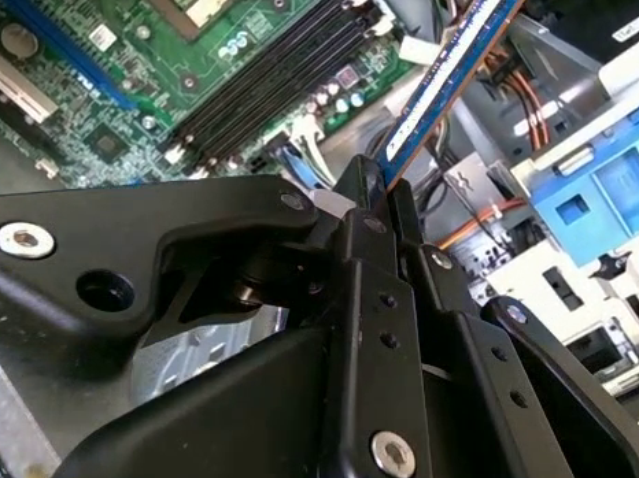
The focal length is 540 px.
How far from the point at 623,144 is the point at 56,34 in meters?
0.309

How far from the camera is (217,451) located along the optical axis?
2.50 inches

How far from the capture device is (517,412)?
7.8cm

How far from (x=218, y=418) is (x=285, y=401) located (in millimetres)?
10

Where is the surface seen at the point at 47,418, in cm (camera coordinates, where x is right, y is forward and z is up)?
(-3.2, 6.7, -2.1)

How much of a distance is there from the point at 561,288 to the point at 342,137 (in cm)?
18.0

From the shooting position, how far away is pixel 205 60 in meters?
0.330

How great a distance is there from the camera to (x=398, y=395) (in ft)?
0.246

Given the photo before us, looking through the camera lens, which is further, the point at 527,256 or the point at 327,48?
the point at 327,48

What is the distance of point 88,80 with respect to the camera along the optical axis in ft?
1.104

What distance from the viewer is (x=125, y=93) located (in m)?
0.342

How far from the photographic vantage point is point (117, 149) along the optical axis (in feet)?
1.191

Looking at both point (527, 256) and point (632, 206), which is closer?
point (632, 206)

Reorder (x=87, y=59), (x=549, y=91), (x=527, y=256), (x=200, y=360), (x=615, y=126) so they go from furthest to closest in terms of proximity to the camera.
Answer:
(x=87, y=59)
(x=549, y=91)
(x=200, y=360)
(x=527, y=256)
(x=615, y=126)

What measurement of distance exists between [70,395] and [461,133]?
0.306 metres

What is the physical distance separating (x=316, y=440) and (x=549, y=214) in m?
0.168

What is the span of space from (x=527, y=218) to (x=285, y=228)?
0.277m

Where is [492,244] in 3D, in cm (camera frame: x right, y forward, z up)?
(11.4, 35.1, -0.4)

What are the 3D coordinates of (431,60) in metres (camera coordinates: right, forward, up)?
(0.064, 0.300, 0.101)

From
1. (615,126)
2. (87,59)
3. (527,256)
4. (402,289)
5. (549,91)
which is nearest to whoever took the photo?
(402,289)

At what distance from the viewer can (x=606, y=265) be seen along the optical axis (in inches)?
9.09

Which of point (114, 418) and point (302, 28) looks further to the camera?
point (302, 28)

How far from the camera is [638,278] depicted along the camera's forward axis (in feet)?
0.763
